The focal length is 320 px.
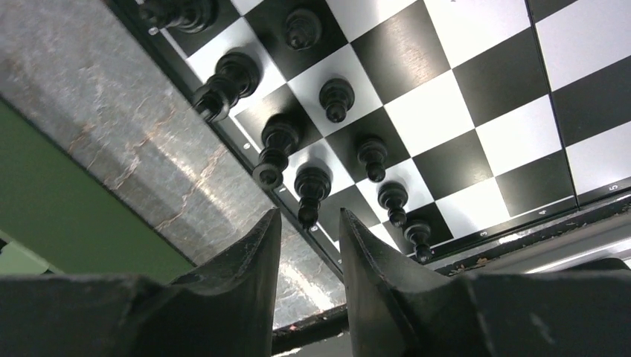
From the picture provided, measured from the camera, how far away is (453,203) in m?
0.173

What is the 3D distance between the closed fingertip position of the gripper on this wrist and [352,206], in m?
0.037

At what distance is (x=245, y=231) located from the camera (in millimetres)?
218

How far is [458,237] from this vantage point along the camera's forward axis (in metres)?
0.187

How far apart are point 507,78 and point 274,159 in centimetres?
10.4

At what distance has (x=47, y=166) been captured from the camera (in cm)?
17.7

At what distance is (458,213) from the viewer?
176 mm

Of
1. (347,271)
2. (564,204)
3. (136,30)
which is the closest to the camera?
(347,271)

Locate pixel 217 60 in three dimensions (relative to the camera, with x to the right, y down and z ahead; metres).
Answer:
(-0.042, -0.052, 0.139)

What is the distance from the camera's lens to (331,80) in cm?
13.8

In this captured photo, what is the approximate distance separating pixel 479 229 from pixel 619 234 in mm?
104

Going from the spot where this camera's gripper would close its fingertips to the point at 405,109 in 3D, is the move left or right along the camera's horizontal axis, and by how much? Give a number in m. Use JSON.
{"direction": "right", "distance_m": 0.043}

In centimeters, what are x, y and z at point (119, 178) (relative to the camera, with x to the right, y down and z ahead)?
(-12.2, 0.0, 20.0)

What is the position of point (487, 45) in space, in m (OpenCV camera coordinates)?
(0.070, -0.054, 0.129)

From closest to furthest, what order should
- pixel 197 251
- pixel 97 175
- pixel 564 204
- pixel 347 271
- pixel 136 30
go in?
pixel 347 271, pixel 136 30, pixel 564 204, pixel 97 175, pixel 197 251

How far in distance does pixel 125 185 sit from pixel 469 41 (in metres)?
0.206

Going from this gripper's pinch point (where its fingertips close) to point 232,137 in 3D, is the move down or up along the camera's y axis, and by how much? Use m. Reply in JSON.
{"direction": "up", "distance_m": 0.039}

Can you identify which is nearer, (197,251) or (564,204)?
(564,204)

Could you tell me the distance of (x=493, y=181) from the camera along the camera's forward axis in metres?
0.164

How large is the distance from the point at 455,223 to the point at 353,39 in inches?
4.56

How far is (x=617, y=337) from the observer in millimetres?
30

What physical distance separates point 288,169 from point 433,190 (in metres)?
0.077

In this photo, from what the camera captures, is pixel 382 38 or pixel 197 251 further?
pixel 197 251

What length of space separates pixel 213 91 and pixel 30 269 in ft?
0.865

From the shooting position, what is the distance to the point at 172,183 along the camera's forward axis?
199mm

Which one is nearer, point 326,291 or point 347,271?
point 347,271

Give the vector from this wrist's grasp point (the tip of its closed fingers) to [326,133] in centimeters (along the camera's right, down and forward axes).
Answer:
(0.8, -4.0, 0.6)
